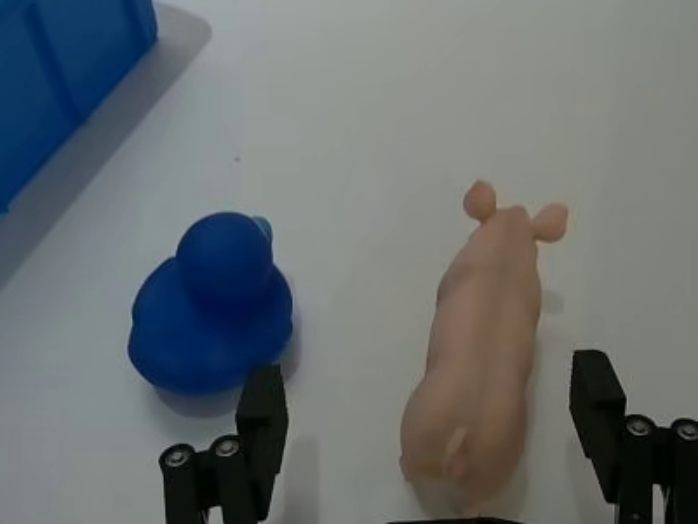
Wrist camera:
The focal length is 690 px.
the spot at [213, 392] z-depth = 19.8 centimeters
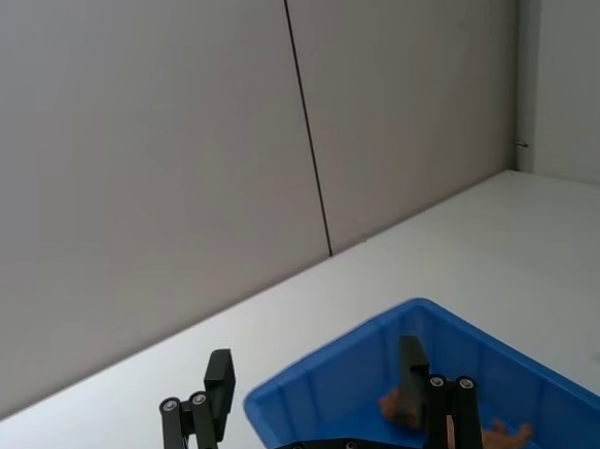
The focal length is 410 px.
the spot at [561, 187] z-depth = 66.2 centimeters
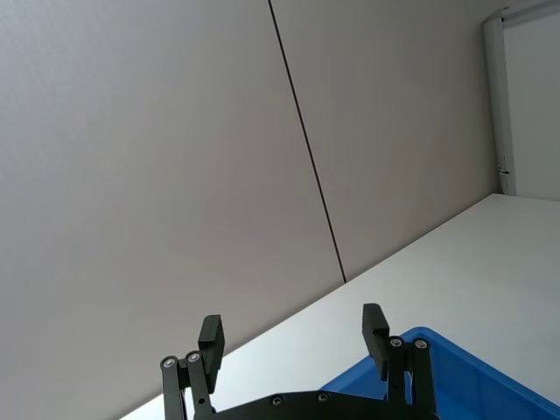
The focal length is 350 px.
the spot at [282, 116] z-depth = 51.2 centimeters
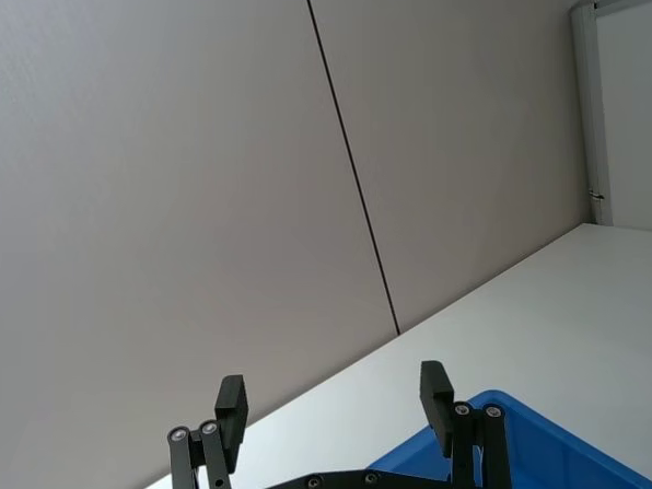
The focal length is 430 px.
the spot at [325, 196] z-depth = 52.7 centimeters
